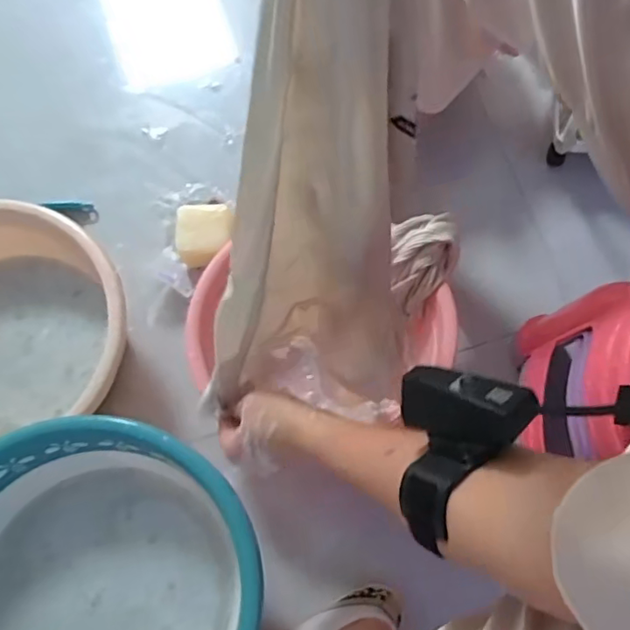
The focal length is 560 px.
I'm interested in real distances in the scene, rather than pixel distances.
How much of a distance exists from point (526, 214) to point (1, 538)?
799 millimetres

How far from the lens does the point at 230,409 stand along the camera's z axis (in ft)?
1.618

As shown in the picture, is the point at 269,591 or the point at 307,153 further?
the point at 269,591

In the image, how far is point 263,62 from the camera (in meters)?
0.334

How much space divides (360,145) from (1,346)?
624 millimetres

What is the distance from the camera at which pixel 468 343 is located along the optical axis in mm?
728

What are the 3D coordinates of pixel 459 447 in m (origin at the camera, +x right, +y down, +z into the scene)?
(0.076, 0.070, 0.280)

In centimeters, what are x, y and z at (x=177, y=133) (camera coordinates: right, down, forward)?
(-19.4, -25.5, 90.0)

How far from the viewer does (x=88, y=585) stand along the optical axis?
24.55 inches

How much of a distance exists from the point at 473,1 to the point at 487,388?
1.149 ft

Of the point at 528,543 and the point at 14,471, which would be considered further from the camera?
the point at 14,471

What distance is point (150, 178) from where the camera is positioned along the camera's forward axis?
33.80 inches

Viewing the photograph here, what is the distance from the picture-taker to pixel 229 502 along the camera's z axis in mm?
579

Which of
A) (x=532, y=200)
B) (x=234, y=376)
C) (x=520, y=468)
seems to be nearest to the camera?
(x=520, y=468)

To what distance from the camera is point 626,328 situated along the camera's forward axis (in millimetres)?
446

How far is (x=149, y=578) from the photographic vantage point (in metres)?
0.621

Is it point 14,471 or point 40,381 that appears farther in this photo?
point 40,381

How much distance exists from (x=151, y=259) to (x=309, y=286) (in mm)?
371

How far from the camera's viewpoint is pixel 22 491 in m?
0.677

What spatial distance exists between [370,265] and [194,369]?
272 mm

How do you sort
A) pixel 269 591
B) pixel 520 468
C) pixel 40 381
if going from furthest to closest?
pixel 40 381 > pixel 269 591 > pixel 520 468

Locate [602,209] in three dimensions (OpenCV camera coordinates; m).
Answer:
(0.417, -0.149, 0.798)

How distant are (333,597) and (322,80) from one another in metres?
0.529
